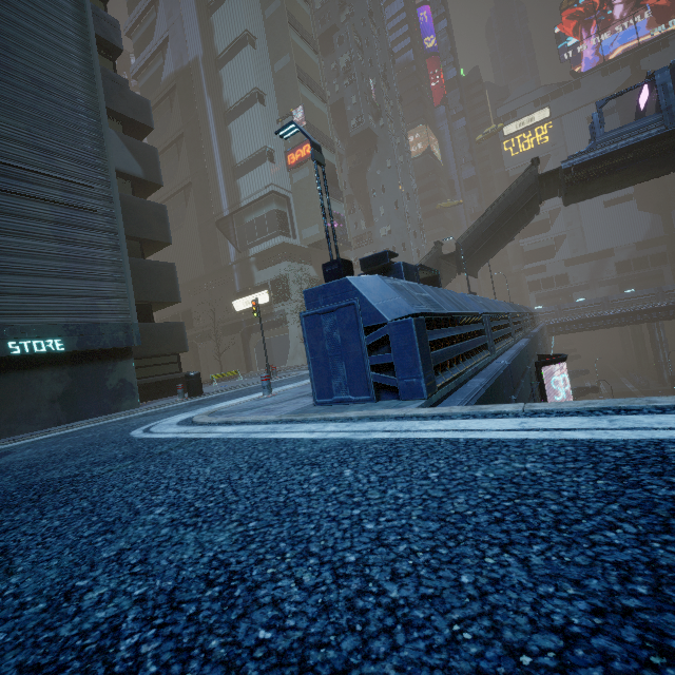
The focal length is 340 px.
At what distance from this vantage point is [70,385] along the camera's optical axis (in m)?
10.4

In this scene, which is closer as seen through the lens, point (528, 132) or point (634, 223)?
point (634, 223)

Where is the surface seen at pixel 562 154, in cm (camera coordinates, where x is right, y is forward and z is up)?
(4862, 7288, 3951)

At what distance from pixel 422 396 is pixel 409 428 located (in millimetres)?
1461

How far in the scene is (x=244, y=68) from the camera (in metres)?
34.1

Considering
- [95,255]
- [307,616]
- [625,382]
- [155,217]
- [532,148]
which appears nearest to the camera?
[307,616]

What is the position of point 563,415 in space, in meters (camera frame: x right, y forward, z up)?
(2.05, 3.06, -0.70)

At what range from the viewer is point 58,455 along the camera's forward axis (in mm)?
5316

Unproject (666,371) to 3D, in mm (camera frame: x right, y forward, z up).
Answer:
(48155, 49469, -5024)

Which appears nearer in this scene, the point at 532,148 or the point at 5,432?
the point at 5,432

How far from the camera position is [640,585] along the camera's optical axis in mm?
1075

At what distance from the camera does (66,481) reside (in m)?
3.60

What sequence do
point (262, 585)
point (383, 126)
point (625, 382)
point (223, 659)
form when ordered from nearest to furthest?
point (223, 659), point (262, 585), point (383, 126), point (625, 382)

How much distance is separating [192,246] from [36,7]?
3031 cm

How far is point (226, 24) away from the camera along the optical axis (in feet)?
115

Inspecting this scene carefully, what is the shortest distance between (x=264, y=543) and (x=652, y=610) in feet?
4.91

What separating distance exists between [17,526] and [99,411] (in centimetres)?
994

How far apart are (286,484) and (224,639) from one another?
1.30 meters

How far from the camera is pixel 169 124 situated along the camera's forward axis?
41344mm

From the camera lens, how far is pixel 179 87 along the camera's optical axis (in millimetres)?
39781

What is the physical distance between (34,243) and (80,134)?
441 centimetres

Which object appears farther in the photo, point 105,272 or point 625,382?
point 625,382

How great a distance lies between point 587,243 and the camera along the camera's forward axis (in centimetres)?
7150
